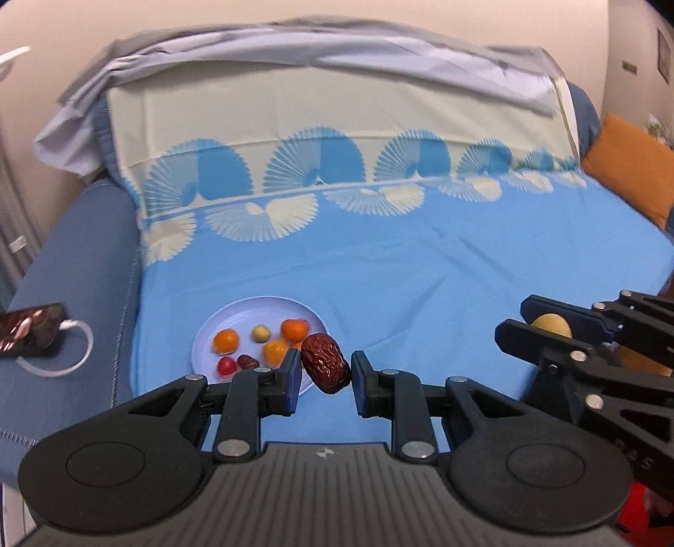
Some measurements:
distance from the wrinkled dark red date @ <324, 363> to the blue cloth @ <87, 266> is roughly 451 millimeters
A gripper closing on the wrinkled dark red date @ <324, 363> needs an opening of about 18 millimeters.
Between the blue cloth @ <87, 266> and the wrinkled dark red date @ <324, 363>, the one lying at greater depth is the blue cloth.
